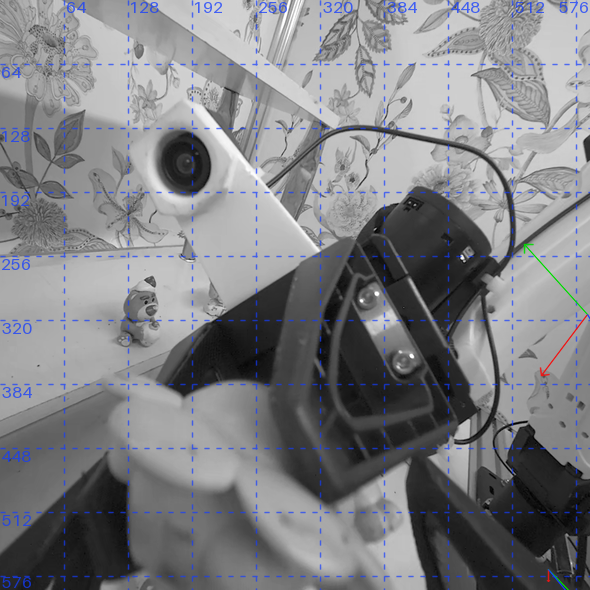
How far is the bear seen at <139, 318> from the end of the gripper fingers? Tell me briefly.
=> Distance is 11.1 inches.
